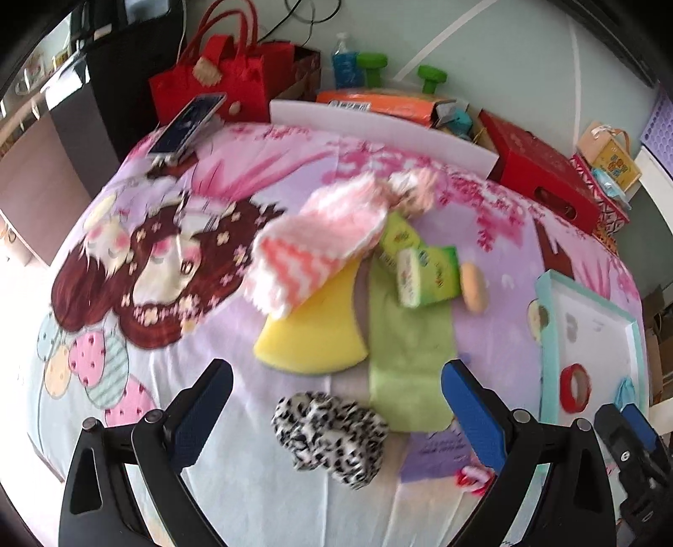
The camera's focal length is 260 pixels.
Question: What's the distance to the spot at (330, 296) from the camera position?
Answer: 18.8 centimeters.

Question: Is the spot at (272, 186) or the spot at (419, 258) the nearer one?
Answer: The spot at (419, 258).

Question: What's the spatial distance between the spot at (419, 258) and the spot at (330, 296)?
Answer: 7.4 centimeters.

